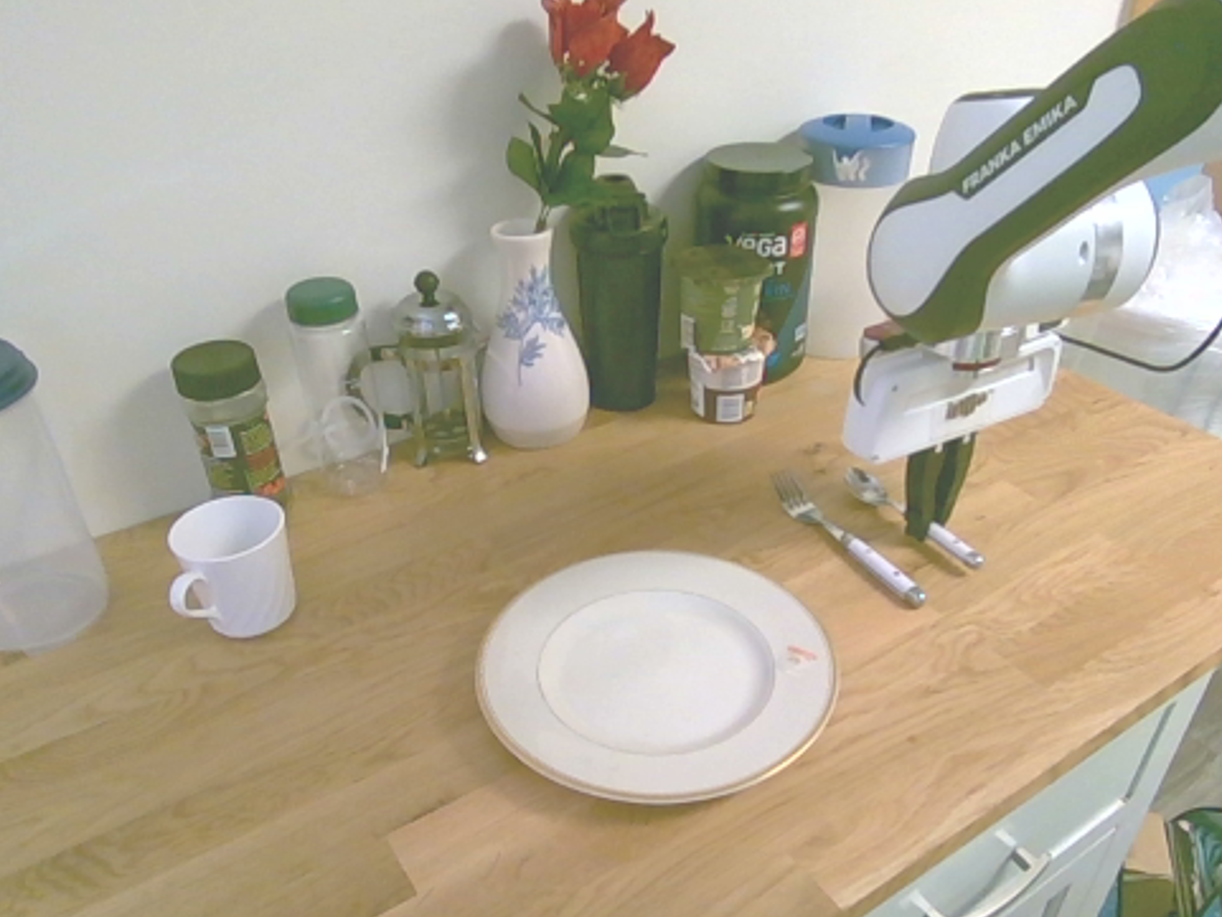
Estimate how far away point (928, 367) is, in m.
0.732
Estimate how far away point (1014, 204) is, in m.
0.517
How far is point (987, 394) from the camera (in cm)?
78.0
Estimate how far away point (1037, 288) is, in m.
0.590
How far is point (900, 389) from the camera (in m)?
0.727
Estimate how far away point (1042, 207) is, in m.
0.503
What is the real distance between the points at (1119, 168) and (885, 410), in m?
0.277
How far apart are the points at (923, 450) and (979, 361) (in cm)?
8.3
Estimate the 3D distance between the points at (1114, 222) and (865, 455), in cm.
22.8
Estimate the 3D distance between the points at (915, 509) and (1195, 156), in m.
0.412
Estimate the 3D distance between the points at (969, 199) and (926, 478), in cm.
30.3
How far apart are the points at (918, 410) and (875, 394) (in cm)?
4.7
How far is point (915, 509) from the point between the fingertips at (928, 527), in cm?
2.7
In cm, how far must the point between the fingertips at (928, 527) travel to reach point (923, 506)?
3.4
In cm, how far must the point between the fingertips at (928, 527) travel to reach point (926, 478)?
6.4
